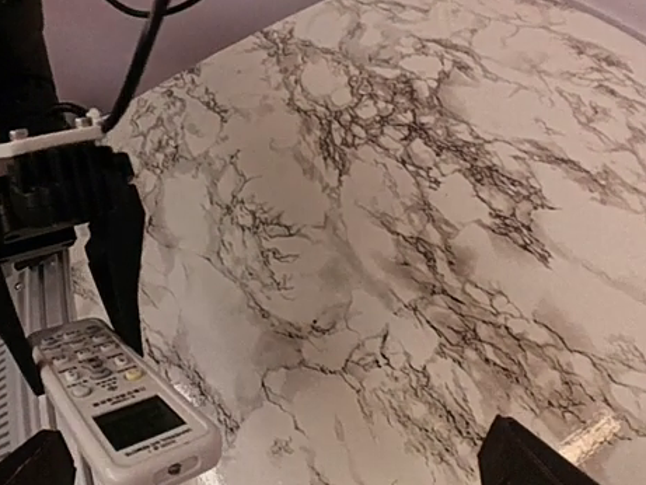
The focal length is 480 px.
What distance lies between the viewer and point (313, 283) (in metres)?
0.391

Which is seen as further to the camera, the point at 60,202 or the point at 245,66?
the point at 245,66

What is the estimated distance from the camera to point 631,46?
463 mm

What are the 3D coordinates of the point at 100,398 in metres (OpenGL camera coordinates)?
(-0.090, -0.066, -0.177)

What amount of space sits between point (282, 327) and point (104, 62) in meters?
0.534

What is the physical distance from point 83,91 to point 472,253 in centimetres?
62.0

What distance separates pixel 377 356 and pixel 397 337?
0.020 metres

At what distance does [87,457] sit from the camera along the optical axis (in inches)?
5.87

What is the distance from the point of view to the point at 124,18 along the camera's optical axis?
62.4cm

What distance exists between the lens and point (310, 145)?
1.615 ft

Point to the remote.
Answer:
[118,411]

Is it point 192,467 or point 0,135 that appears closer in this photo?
point 192,467

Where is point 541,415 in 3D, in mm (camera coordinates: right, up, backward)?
(145, -113, -284)

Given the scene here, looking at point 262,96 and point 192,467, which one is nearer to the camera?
point 192,467

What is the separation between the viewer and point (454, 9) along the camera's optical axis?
1.928ft

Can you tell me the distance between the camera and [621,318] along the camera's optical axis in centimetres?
30.3

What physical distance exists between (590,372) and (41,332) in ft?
1.114

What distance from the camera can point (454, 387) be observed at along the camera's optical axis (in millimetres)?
312
